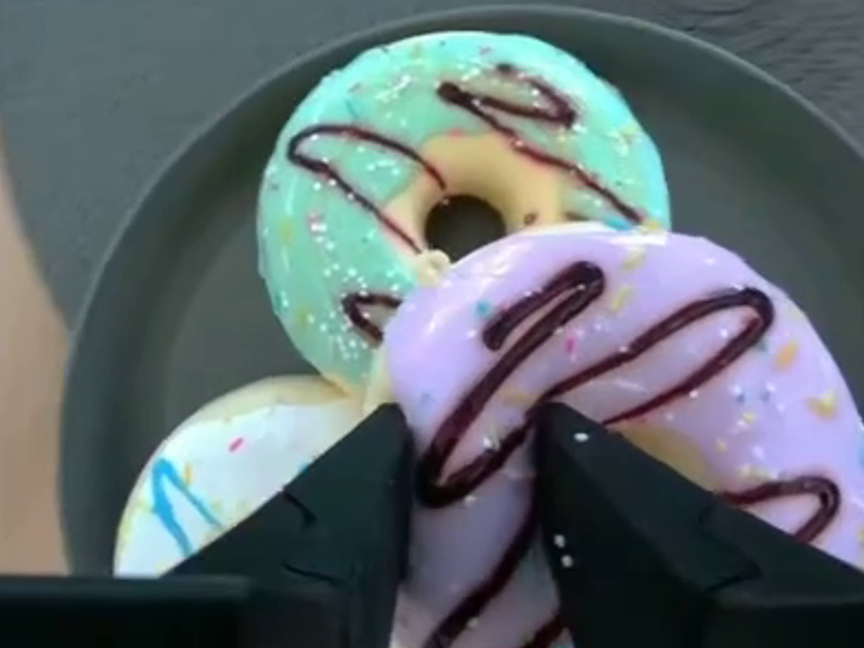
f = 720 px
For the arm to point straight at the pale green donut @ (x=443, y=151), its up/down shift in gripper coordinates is 1.5 inches up.
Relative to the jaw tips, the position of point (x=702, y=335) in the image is higher.
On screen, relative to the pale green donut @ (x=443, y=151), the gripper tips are lower.
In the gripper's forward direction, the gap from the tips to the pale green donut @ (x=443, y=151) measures 1.8 inches.
